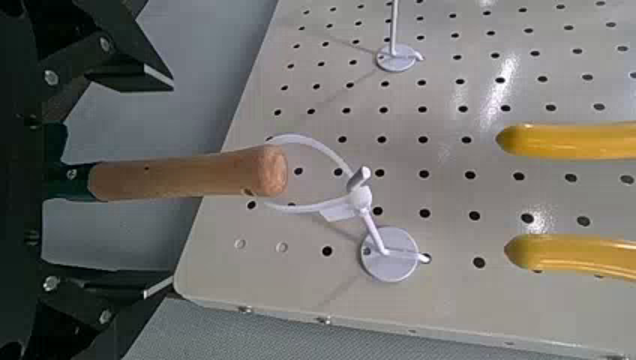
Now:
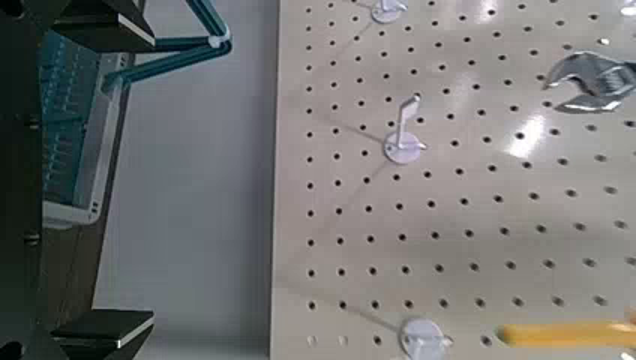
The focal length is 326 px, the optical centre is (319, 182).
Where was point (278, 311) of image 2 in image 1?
[208, 208]
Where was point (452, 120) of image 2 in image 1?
[456, 39]
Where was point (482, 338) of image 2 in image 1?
[474, 259]
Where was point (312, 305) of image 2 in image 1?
[252, 205]
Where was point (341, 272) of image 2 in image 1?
[298, 171]
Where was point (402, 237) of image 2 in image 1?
[382, 142]
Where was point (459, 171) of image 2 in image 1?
[460, 84]
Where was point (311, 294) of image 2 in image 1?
hidden
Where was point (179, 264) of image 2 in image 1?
hidden
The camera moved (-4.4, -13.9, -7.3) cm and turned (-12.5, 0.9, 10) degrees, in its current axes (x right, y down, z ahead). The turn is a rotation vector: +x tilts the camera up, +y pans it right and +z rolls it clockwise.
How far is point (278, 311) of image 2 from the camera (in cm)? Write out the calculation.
In image 1: (208, 208)
Lens distortion: small
Corrected for the turn = (208, 208) rotated by (12.5, -0.9, -10) degrees = (202, 156)
Disparity in y = 156 − 311 = -155 px
Pixels from centre = 156 − 182 = -26 px
Depth = (focal length × move down − pixels from centre × move ahead) / disparity = (326 × (-13.9) − (-26) × (-7.3)) / (-155) = (-4531.4 − 189.8) / (-155) = -4721.2 / (-155) = 30.5 cm
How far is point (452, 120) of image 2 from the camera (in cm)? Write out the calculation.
In image 1: (456, 39)
Lens distortion: small
Corrected for the turn = (456, 39) rotated by (12.5, -0.9, -10) degrees = (432, -81)
Disparity in y = -81 − 120 = -201 px
Pixels from centre = -81 − 182 = -263 px
Depth = (focal length × move down − pixels from centre × move ahead) / disparity = (326 × (-13.9) − (-263) × (-7.3)) / (-201) = (-4531.4 − 1919.9) / (-201) = -6451.3 / (-201) = 32.1 cm
